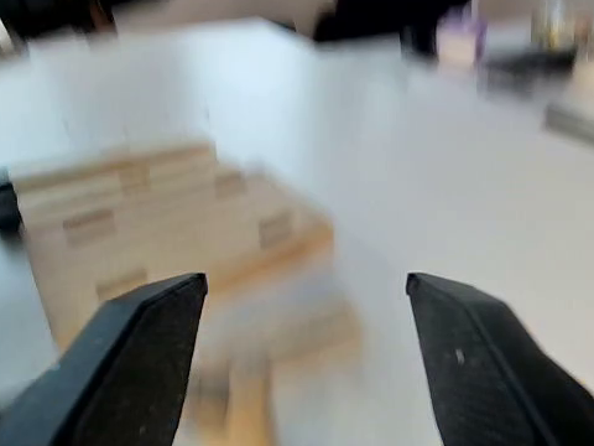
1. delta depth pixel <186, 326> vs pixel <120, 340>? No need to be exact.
1 in.
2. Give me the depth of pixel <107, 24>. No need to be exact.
14 in.
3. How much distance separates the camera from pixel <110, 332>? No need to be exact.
3 in.
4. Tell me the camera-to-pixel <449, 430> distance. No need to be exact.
3 in.
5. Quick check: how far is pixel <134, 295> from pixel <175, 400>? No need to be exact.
1 in.
